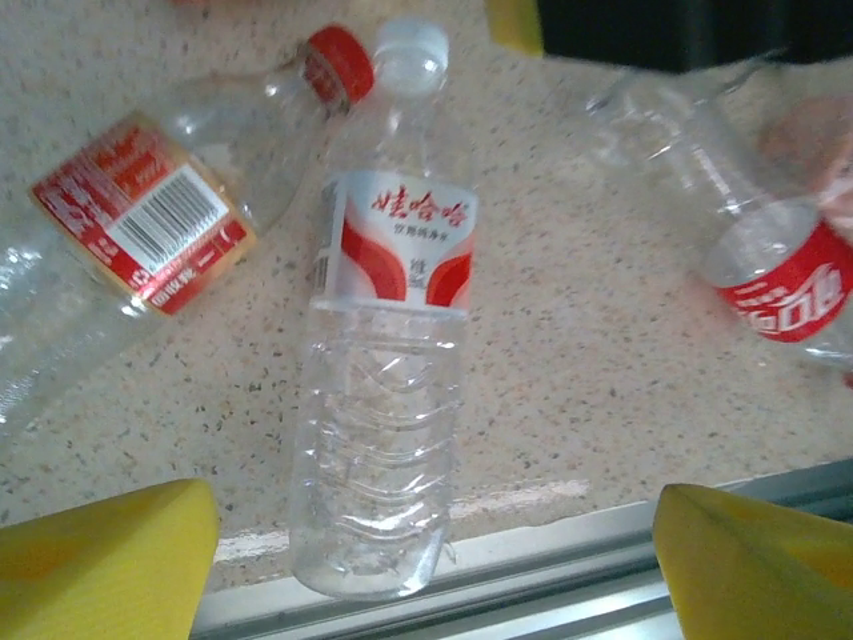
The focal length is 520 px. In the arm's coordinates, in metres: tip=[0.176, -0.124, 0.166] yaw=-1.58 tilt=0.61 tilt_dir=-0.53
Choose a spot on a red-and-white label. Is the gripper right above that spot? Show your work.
Red-and-white label: at (789, 303)
Going straight down, the gripper lands at: (346, 425)
Error right in the picture ≈ 0.221 m
Error up in the picture ≈ 0.049 m
Picture right, in the arm's axes = (cos(yaw), sin(yaw)) = (cos(-1.58), sin(-1.58)) = (-0.009, -1.000)
Picture up, in the arm's axes = (-sin(yaw), cos(yaw)) = (1.000, -0.009)
Move = error right × picture right + error up × picture up = 0.221 × (-0.009, -1.000) + 0.049 × (1.000, -0.009) = (0.047, -0.221) m
Goal = tip + move = (0.176, -0.124) + (0.047, -0.221) = (0.223, -0.345) m
Distance to move = √(0.047² + (-0.221)²) = 0.226 m
Lined up (within 0.02 m)? 0.226 ≥ 0.02, so no
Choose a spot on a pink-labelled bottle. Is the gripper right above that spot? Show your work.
Pink-labelled bottle: at (116, 239)
Going straight down, the gripper lands at: (346, 425)
Error right in the picture ≈ -0.074 m
Error up in the picture ≈ 0.062 m
Picture right, in the arm's axes = (cos(yaw), sin(yaw)) = (cos(-1.58), sin(-1.58)) = (-0.009, -1.000)
Picture up, in the arm's axes = (-sin(yaw), cos(yaw)) = (1.000, -0.009)
Move = error right × picture right + error up × picture up = -0.074 × (-0.009, -1.000) + 0.062 × (1.000, -0.009) = (0.063, 0.073) m
Goal = tip + move = (0.176, -0.124) + (0.063, 0.073) = (0.239, -0.051) m
Distance to move = √(0.063² + 0.073²) = 0.096 m
Lined up (within 0.02 m)? 0.096 ≥ 0.02, so no
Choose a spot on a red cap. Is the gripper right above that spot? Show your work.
Red cap: at (333, 43)
Going straight down, the gripper lands at: (346, 425)
Error right in the picture ≈ -0.004 m
Error up in the picture ≈ 0.147 m
Picture right, in the arm's axes = (cos(yaw), sin(yaw)) = (cos(-1.58), sin(-1.58)) = (-0.009, -1.000)
Picture up, in the arm's axes = (-sin(yaw), cos(yaw)) = (1.000, -0.009)
Move = error right × picture right + error up × picture up = -0.004 × (-0.009, -1.000) + 0.147 × (1.000, -0.009) = (0.147, 0.003) m
Goal = tip + move = (0.176, -0.124) + (0.147, 0.003) = (0.323, -0.121) m
Distance to move = √(0.147² + 0.003²) = 0.147 m
Lined up (within 0.02 m)? 0.147 ≥ 0.02, so no
